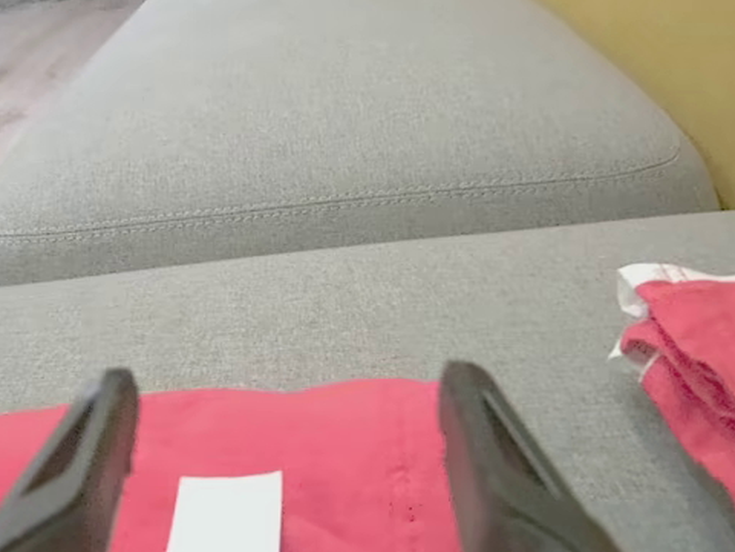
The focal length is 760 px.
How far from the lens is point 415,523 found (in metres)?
0.18

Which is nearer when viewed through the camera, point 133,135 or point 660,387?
point 660,387

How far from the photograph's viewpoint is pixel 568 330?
28.5 centimetres

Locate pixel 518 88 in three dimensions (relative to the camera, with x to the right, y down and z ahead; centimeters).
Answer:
(11.2, -14.1, 59.7)

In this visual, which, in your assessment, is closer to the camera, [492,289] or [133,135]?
[492,289]

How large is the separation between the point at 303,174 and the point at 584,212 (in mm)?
186

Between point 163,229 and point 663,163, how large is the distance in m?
0.34

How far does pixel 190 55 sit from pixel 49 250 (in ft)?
0.98

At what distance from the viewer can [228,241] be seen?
0.50 m

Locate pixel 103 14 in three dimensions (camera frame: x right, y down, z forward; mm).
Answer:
(-1049, -1038, 2957)

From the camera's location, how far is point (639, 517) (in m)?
0.20

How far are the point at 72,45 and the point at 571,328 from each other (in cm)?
261.5

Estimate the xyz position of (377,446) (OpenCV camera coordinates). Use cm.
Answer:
(0.2, 4.6, 20.1)

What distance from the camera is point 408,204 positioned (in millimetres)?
507

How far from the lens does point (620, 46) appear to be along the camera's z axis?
74.9 centimetres

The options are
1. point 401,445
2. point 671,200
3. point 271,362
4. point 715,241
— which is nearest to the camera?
point 401,445

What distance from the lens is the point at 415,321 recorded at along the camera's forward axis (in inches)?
11.65

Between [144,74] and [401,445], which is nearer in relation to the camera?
[401,445]

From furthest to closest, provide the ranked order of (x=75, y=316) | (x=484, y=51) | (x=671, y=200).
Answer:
(x=484, y=51) → (x=671, y=200) → (x=75, y=316)

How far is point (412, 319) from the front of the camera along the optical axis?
0.30m

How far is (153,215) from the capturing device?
19.95 inches

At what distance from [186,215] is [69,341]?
0.22 m

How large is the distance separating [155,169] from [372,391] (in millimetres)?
364
